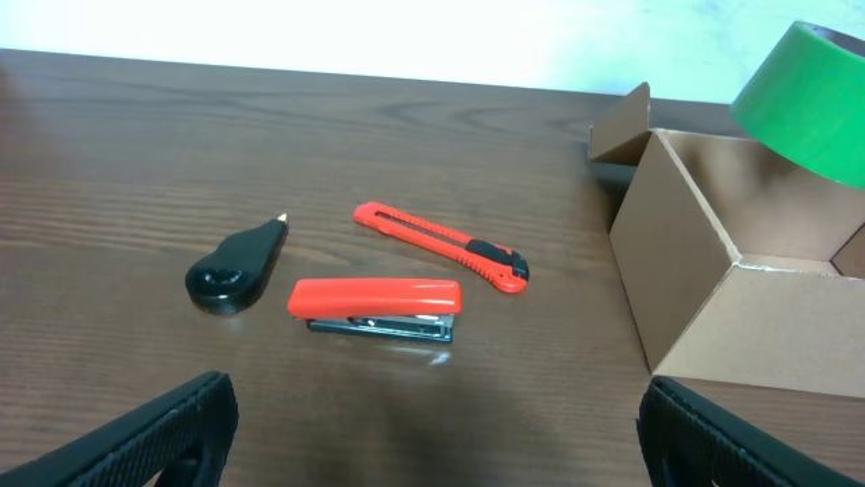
- is it lined up with the red box cutter at pixel (493, 261) within 3.8 cm or not
Write 1 for yes and 0 for no.
- 0
- Does the end effector have to travel left to line up with the green tape roll at pixel (798, 108)? Write 1 for yes and 0 for no.
- 0
- How far is the green tape roll at pixel (798, 108) in front of your fingers, counting only the direction they point?
- 16.3 cm in the pointing direction.
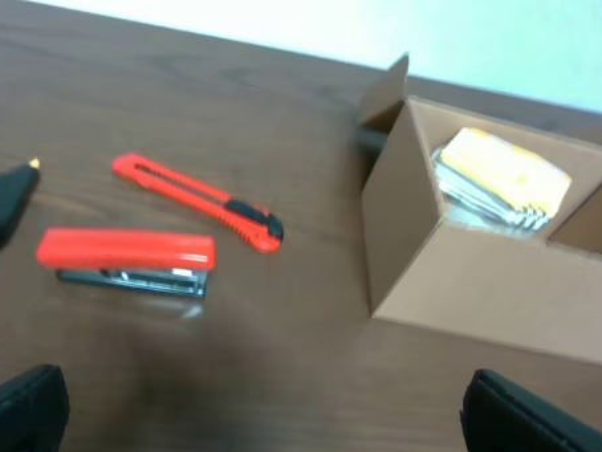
- is it lined up with the red box cutter at pixel (252, 220) within 3 cm or not
Write 1 for yes and 0 for no.
- 0
- Does the end effector have to travel left to line up with the stapler at pixel (161, 263)? Write 1 for yes and 0 for no.
- 1
- How far is the stapler at pixel (161, 263) in front of your fingers, counting only the direction they point?
- 15.0 cm in the pointing direction.
